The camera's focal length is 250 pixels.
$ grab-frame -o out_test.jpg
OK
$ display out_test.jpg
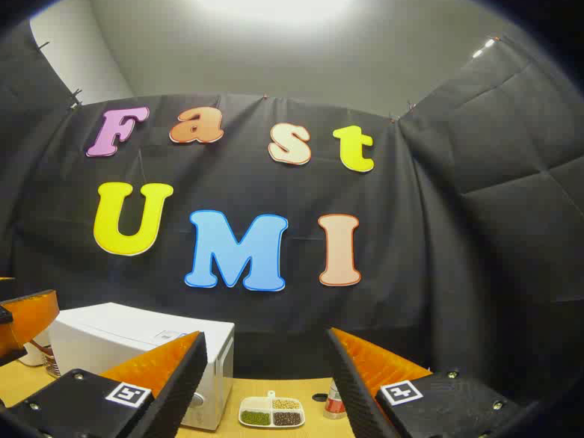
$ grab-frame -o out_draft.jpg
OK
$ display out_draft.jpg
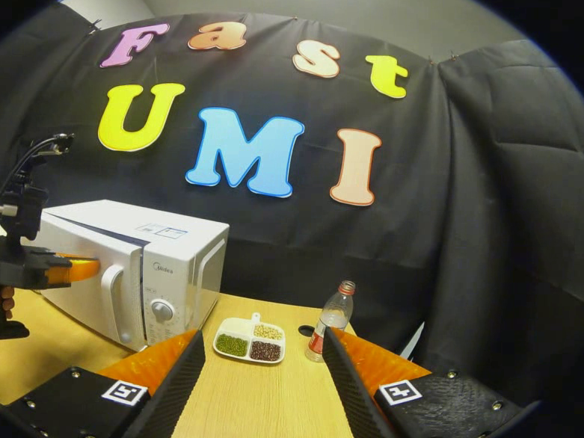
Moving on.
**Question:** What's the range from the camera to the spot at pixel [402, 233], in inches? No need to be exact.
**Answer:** 30

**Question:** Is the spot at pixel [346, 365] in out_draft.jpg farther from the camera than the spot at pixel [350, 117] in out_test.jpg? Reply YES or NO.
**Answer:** NO

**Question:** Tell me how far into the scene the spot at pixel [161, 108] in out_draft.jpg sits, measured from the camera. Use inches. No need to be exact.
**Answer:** 26

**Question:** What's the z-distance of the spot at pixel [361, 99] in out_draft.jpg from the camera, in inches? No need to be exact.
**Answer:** 30

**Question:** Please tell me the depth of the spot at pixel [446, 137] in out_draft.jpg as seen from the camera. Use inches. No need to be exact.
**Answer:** 30

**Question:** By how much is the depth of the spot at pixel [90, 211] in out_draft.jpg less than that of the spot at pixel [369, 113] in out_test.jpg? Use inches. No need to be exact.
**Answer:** 29

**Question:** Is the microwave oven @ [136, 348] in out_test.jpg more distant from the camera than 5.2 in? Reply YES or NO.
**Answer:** YES

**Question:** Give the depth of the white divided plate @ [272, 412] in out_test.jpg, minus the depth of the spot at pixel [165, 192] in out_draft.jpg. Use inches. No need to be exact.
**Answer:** -12

